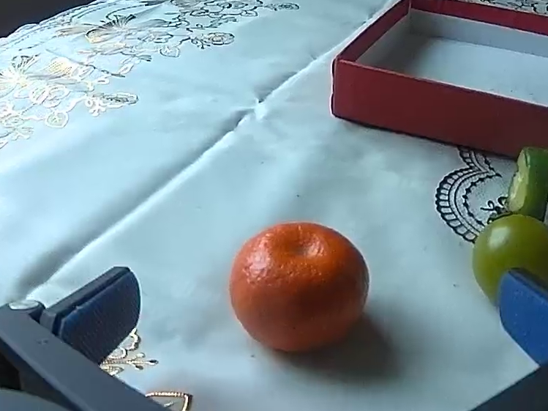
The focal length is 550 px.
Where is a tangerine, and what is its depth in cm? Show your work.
Position in the image: (298, 285)
Edge pixels: (228, 287), (368, 287)
Size in pixels = 368 − 228 = 140 px
Real size ≈ 4.4 cm
Depth = focal length × real size / size in pixels = 550 × 4.4 / 140 = 17.3 cm
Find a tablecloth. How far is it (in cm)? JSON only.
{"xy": [58, 144], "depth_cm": 27.5}
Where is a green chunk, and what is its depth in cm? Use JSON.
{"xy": [545, 179], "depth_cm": 22.1}
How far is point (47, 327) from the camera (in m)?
0.091
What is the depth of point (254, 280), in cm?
16.2
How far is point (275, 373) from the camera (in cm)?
15.9
